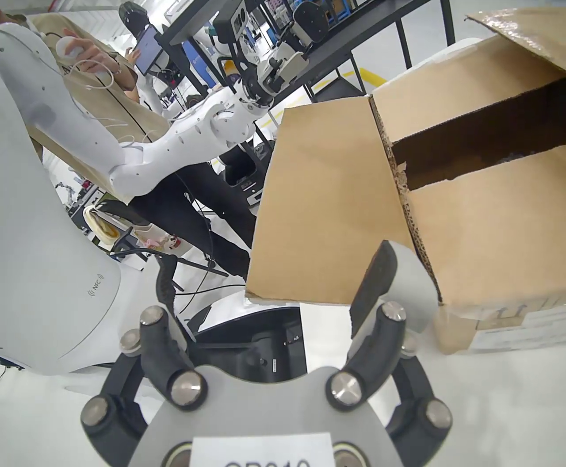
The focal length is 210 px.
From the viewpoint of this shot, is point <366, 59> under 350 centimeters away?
yes
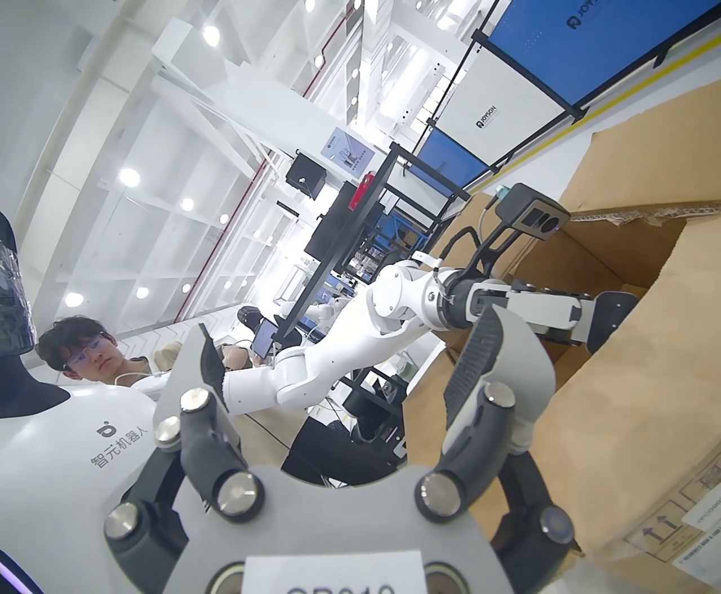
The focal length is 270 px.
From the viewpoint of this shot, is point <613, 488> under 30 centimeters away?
yes
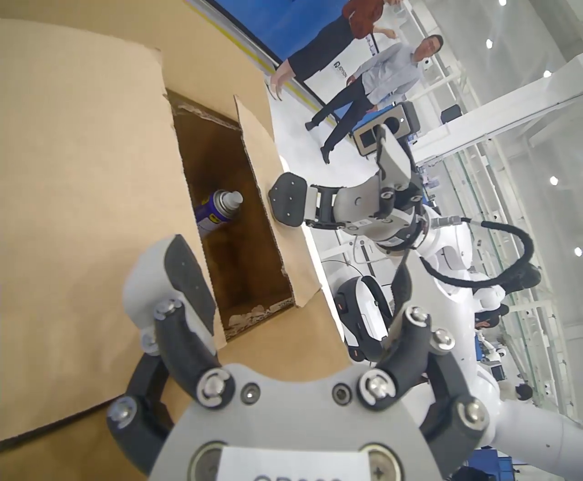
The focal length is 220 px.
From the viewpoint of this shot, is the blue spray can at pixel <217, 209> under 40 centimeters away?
yes
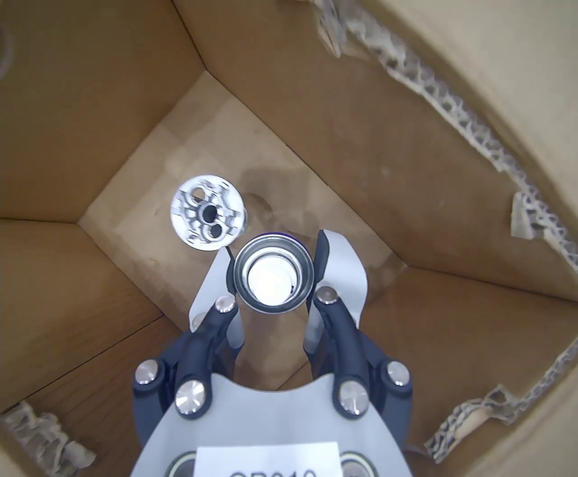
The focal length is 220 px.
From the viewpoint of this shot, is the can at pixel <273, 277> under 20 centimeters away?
yes
